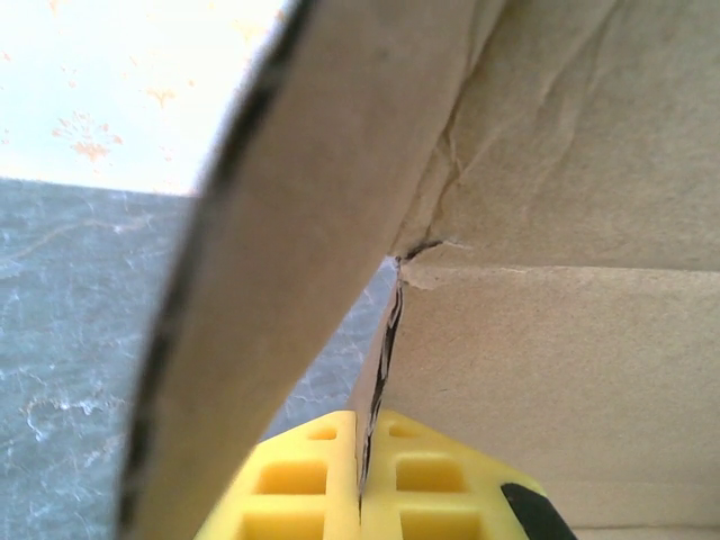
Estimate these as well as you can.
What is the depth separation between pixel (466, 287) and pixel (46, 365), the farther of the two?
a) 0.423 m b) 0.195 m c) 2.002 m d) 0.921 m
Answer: b
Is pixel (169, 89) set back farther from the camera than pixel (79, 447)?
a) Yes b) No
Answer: a
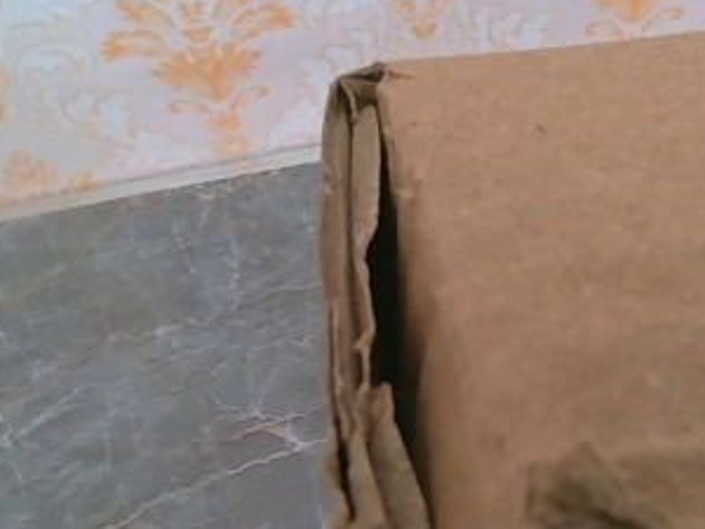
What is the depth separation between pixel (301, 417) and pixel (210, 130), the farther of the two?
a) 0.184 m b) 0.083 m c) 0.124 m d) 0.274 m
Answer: b
